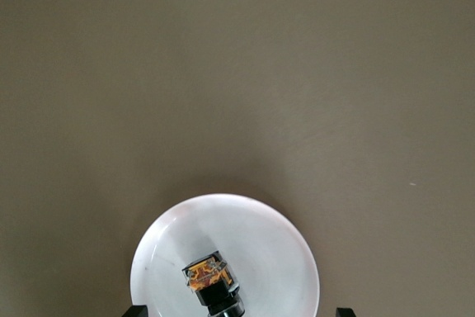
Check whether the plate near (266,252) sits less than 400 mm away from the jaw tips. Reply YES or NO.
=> YES.
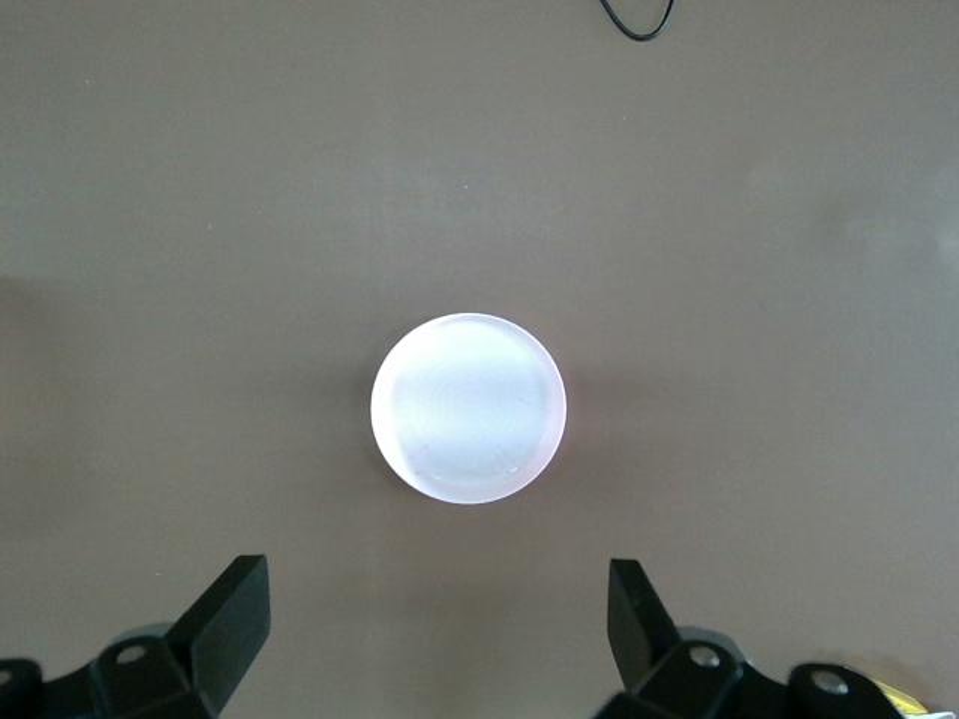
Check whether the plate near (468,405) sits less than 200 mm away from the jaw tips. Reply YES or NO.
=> NO.
